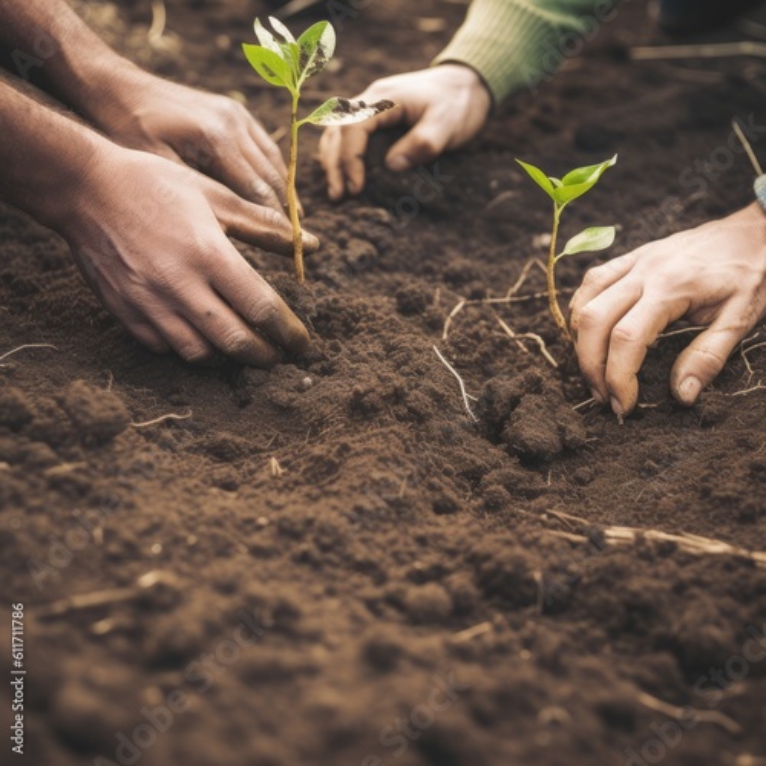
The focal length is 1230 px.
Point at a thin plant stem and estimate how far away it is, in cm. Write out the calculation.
Position in the image: (294, 196)
Endpoints: (293, 95), (299, 284)
Span in the image = √((299 − 293)² + (284 − 95)²) = 189 px
True span ≈ 11.4 cm
Depth = focal length × true span / span in the image = 1230 × 11.4 / 189 = 74.2 cm
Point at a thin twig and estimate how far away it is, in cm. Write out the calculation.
Position in the image: (104, 596)
Endpoints: (34, 615), (175, 578)
Span in the image = √((175 − 34)² + (615 − 578)²) = 146 px
True span ≈ 6.8 cm
Depth = focal length × true span / span in the image = 1230 × 6.8 / 146 = 57.3 cm
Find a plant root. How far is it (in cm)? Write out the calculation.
Position in the image: (460, 383)
Endpoints: (435, 346), (477, 422)
Span in the image = √((477 − 435)² + (422 − 346)²) = 87 px
True span ≈ 5.2 cm
Depth = focal length × true span / span in the image = 1230 × 5.2 / 87 = 73.5 cm
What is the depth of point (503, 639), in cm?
59.0
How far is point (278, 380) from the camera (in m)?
0.71
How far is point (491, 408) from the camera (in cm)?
71.5
